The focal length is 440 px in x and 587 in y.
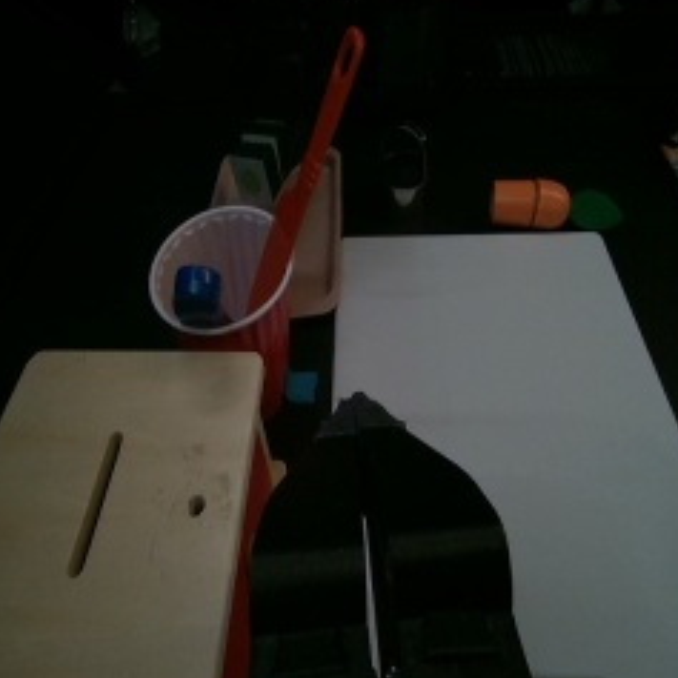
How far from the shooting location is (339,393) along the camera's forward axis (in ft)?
1.169

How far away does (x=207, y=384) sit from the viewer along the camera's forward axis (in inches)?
9.75

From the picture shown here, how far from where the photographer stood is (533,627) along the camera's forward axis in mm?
259

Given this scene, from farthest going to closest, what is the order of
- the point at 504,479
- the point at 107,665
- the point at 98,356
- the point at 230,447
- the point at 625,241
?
the point at 625,241 → the point at 504,479 → the point at 98,356 → the point at 230,447 → the point at 107,665

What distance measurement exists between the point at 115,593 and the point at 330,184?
0.387 meters

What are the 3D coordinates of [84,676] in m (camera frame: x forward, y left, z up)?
(0.174, 0.102, -0.101)

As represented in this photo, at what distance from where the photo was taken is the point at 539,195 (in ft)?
1.401

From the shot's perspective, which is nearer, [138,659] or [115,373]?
[138,659]

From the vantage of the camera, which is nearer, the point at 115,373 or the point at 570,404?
the point at 115,373

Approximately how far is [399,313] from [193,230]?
181 mm

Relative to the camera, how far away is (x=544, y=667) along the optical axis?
0.249 meters

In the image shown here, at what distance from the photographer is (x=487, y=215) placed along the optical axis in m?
0.463

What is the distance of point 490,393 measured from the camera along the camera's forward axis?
347 millimetres

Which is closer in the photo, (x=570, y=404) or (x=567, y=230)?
(x=570, y=404)

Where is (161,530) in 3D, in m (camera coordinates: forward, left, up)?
(0.204, 0.082, -0.067)

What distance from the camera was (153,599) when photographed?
188 millimetres

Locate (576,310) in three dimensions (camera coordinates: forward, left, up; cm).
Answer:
(38.7, -21.1, 1.9)

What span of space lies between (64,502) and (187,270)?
0.340 feet

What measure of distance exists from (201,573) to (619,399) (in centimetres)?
31.7

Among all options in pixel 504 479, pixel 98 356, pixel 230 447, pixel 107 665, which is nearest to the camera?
pixel 107 665

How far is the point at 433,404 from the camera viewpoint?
1.130 ft

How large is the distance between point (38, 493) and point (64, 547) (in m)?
0.030

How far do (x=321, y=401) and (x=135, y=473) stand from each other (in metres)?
0.161
